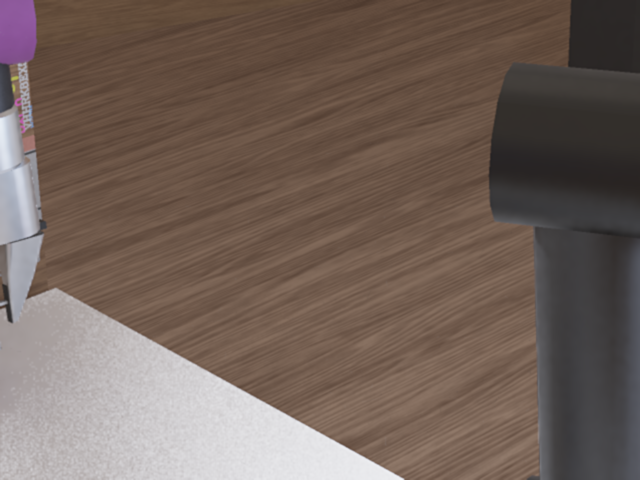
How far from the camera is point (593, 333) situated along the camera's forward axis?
3.505 feet

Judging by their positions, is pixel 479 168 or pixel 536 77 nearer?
pixel 536 77

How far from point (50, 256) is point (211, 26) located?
138.5 cm

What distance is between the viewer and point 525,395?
302.7 centimetres

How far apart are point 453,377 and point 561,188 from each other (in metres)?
2.110

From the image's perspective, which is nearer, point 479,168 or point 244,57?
point 479,168

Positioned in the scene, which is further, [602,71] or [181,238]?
[181,238]

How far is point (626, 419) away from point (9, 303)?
1.521 feet

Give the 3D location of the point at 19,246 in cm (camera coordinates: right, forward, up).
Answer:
(-21.5, 130.4, -0.5)

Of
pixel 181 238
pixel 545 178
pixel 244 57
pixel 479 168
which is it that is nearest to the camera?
pixel 545 178

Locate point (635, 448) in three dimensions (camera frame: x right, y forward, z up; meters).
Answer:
(0.197, 1.140, -0.130)

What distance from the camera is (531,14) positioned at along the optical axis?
481.1 cm

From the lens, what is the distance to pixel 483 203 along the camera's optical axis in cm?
372.7

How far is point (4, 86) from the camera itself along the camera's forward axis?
4.118 feet

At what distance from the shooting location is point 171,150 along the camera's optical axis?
13.158ft

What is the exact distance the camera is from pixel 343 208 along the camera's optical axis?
3717mm

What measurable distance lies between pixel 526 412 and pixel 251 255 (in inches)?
30.09

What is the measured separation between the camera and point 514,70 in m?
1.019

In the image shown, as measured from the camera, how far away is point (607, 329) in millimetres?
1066

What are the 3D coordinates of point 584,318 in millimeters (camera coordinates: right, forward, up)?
(154, 1062, -46)

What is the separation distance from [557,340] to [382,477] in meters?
0.507

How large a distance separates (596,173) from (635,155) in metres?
0.023

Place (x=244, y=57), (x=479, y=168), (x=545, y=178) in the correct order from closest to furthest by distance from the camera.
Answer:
(x=545, y=178)
(x=479, y=168)
(x=244, y=57)
